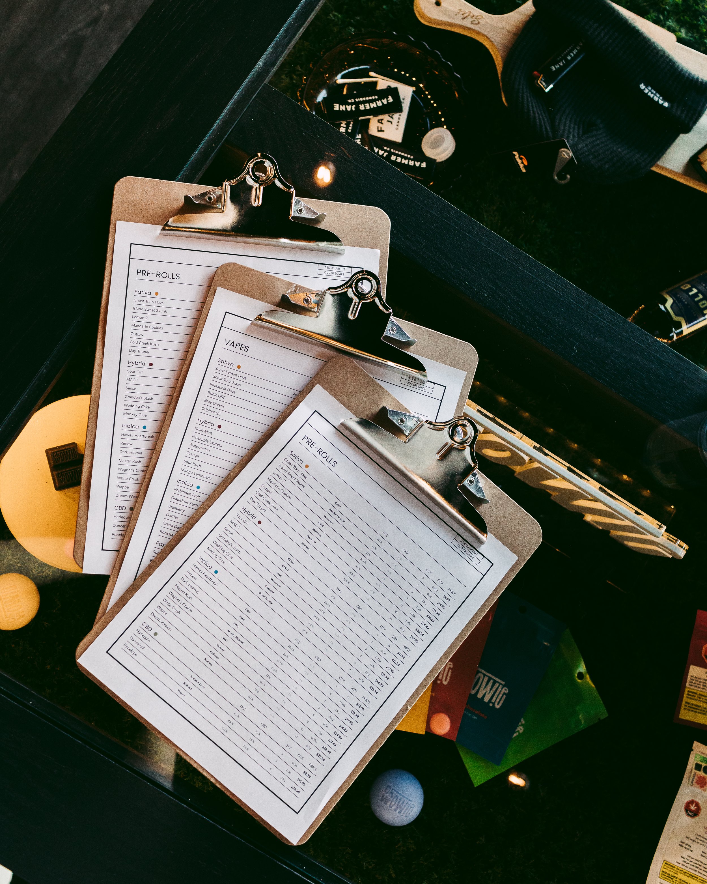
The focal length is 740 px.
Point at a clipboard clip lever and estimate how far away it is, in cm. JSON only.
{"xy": [255, 210], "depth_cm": 58.2}
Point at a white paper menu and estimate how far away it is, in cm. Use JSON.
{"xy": [294, 620], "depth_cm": 57.6}
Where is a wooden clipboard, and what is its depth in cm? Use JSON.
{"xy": [362, 406], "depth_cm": 56.8}
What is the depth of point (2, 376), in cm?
55.6
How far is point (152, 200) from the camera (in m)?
0.576
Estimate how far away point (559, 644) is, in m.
0.758
